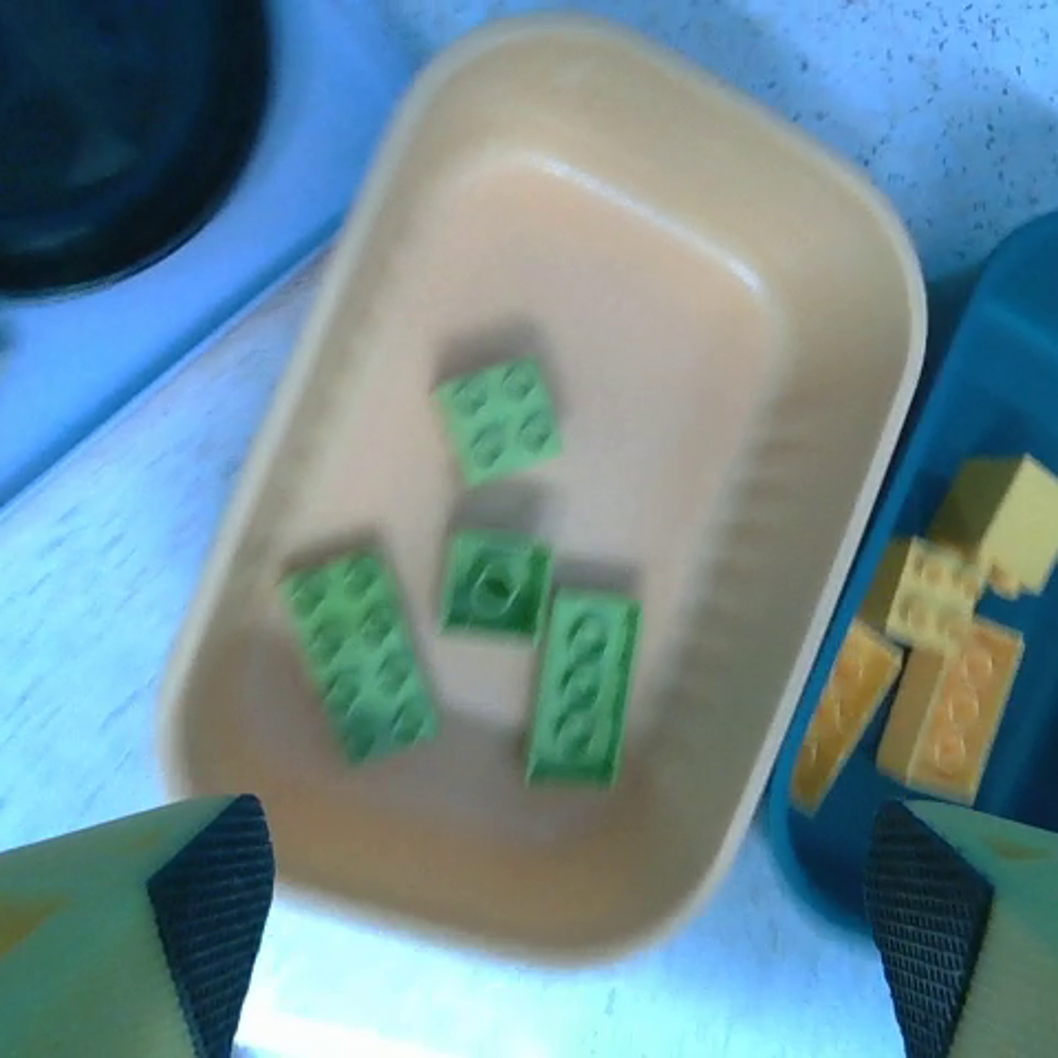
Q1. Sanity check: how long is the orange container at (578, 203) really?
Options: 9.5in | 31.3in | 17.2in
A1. 9.5in

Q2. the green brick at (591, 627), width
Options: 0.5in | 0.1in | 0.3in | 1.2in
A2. 1.2in

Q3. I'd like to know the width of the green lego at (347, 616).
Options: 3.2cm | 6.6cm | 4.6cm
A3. 3.2cm

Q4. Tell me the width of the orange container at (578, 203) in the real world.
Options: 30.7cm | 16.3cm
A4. 16.3cm

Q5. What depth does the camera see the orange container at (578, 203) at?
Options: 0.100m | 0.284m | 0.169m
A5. 0.284m

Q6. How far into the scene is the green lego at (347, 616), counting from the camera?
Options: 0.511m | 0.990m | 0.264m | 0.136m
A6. 0.264m

